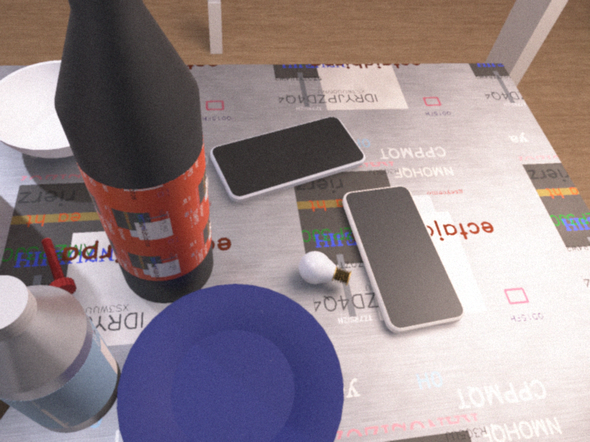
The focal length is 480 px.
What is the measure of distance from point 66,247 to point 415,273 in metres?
0.305

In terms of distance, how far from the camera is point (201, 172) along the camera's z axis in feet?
0.991

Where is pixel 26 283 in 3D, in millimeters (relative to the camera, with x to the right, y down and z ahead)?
(-220, 51, 389)

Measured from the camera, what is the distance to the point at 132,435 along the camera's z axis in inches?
12.59

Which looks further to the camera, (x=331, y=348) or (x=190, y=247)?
(x=331, y=348)

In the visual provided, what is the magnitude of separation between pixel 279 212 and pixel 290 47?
67.47 inches

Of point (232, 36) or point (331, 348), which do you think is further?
point (232, 36)

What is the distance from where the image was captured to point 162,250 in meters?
0.325

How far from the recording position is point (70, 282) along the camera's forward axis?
37.6 centimetres

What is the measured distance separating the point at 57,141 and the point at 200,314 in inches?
9.57

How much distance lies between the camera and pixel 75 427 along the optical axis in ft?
1.061

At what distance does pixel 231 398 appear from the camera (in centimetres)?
34.9

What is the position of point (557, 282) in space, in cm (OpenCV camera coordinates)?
(24.3, 5.7, 44.0)

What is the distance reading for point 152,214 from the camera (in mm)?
290

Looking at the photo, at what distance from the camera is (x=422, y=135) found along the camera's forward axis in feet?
1.756

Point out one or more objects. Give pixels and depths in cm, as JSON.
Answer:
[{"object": "plate", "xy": [231, 372], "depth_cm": 36.0}, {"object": "phone", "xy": [402, 260], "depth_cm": 42.8}, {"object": "bulb", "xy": [321, 269], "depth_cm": 39.5}, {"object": "bolt", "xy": [57, 269], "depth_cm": 38.5}]

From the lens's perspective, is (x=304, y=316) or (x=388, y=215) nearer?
(x=304, y=316)

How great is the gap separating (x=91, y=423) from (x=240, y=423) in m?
0.103
